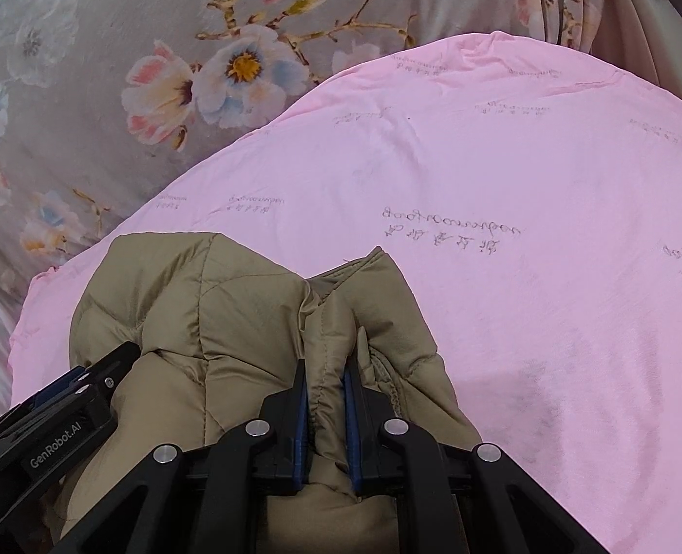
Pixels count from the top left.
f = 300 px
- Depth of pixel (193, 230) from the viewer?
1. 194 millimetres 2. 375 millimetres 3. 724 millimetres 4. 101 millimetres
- 2
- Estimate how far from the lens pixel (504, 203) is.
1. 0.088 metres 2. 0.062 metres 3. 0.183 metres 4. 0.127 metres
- 3
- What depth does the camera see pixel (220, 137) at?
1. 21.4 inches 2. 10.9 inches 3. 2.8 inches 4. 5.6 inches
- 1
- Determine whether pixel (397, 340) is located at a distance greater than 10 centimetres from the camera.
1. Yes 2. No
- 1
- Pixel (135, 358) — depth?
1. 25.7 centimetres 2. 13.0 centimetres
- 2
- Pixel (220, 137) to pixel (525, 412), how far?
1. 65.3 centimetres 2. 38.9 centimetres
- 1
